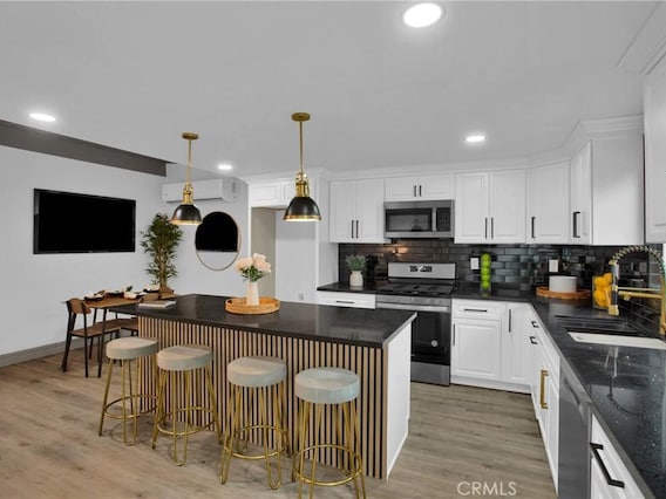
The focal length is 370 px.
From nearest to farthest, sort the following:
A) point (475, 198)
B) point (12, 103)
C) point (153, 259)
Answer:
1. point (12, 103)
2. point (475, 198)
3. point (153, 259)

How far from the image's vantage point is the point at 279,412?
252 cm

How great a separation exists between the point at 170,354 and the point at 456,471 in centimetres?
201

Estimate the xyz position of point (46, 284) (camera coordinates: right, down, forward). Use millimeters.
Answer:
(-3606, 435, 4641)

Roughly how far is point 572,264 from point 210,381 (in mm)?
3651

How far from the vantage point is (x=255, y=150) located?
3.54 metres

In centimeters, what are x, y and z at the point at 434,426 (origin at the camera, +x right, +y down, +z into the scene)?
(79, 139, 295)

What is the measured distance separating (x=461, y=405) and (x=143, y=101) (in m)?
3.45

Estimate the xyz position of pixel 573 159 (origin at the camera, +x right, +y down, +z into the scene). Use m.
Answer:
(2.10, -0.78, 3.29)

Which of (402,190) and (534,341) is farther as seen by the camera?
(402,190)

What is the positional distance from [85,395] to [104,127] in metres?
2.48

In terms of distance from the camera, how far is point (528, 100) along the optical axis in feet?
7.74

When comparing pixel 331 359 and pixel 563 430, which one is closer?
pixel 563 430

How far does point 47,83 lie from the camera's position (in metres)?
2.10

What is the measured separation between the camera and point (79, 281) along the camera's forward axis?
4980mm

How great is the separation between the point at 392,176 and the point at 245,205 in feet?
7.69

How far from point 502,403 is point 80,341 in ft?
17.2

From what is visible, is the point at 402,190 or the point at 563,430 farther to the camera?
the point at 402,190

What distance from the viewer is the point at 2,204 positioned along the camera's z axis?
4.24 metres

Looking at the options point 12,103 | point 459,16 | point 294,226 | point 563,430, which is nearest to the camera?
point 459,16

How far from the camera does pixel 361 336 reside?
2.12 m

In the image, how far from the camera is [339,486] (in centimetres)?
223

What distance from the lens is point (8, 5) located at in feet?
4.70
